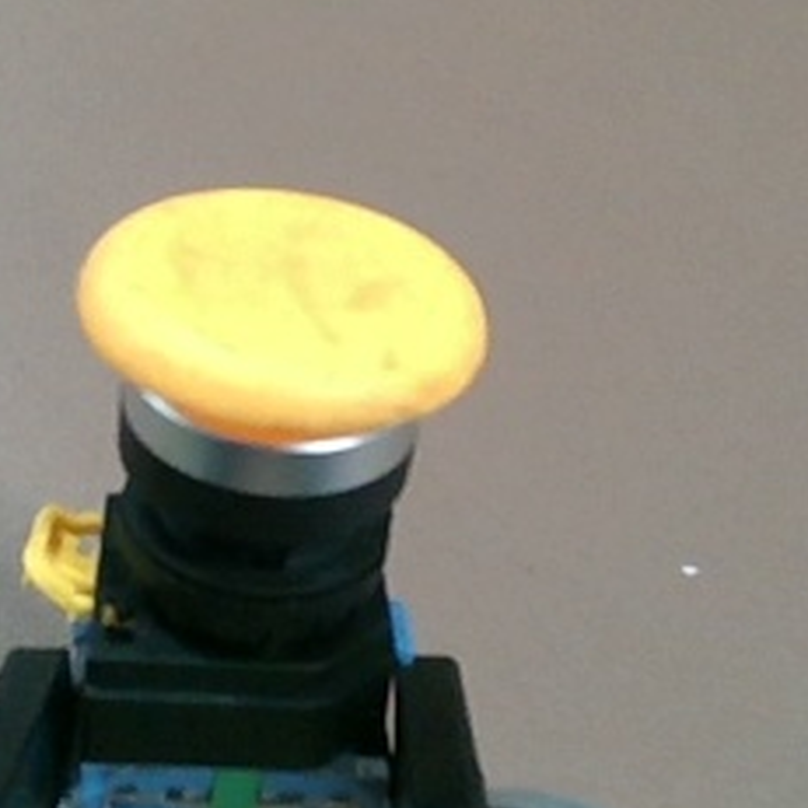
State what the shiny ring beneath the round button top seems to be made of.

The shiny ring seems to be made of silvery metal.

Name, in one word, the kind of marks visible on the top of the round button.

Smudges

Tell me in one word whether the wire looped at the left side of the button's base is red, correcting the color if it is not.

Yellow

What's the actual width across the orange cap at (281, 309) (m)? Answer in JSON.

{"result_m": 0.036}

